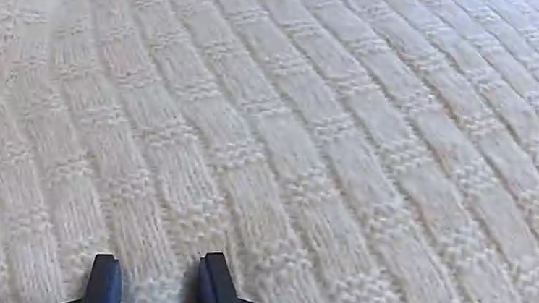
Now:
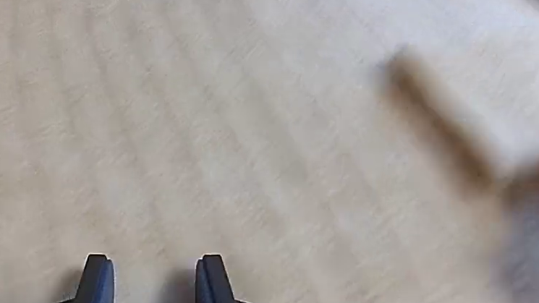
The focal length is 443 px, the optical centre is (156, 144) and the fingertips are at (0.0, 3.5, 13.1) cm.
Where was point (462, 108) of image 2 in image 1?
out of view
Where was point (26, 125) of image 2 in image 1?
[164, 85]
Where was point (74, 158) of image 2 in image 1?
[232, 111]
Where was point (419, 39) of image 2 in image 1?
[522, 1]
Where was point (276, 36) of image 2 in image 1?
out of view
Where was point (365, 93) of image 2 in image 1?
[486, 51]
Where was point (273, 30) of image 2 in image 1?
out of view
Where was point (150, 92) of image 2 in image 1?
[290, 50]
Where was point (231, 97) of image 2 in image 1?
[369, 55]
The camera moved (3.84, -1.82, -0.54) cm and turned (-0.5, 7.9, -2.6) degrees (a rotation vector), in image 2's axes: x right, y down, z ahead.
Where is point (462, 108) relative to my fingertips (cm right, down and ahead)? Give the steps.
Match in image 1: out of view, so can't triangulate
Estimated depth ≈ 17.3 cm
Right of the camera ≈ 14.5 cm
Down from the camera ≈ -1.7 cm
Offset = (right, down, depth) - fingertips = (14.5, -1.7, 17.3) - (0.0, 3.5, 13.1) = (14.5, -5.2, 4.2) cm
Would closing now pinch that exact spot? no
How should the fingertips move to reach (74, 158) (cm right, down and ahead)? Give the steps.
Match in image 1: (232, 111)
Lens distortion: small
Corrected for the turn = (232, 111) rotated by (0.5, -7.9, 2.6) degrees = (172, 110)
Shift in x = 172 - 74 = 98 px
Pixels from centre = 172 - 156 = 16 px
Depth = (focal length * move right - pixels from centre * move ahead) / shift = (443 * 3.84 - 16 * (-0.54)) / 98 = (1701.12 - (-8.64)) / 98 = 1709.76 / 98 = 17.4 cm
Right of the camera = (x - centre x) * depth / focal length = (74 - 156) * 17.4 / 443 = -3.2 cm
Down from the camera = (y - centre y) * depth / focal length = (158 - 144) * 17.4 / 443 = 0.5 cm
Offset = (right, down, depth) - fingertips = (-3.2, 0.5, 17.4) - (0.0, 3.5, 13.1) = (-3.2, -3.0, 4.3) cm
Would closing now pinch that exact spot? no
